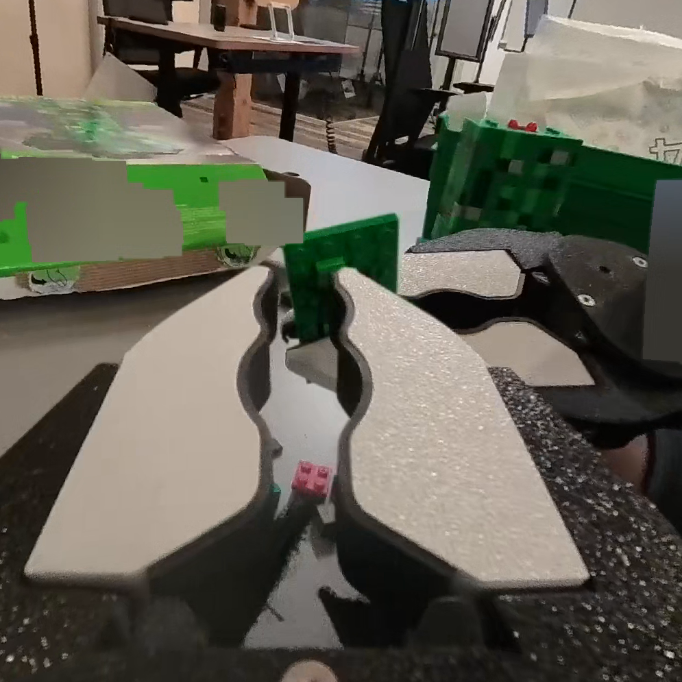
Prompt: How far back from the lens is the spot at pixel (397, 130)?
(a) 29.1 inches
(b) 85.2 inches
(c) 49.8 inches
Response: b

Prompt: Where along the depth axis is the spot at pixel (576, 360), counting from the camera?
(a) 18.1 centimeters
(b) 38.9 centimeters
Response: a

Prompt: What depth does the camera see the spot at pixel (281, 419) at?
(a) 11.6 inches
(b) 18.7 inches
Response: a

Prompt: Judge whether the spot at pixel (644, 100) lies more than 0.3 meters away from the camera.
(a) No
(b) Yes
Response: b

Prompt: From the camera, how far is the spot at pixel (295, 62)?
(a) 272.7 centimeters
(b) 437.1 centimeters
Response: a

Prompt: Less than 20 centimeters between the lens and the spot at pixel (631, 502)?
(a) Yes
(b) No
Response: a

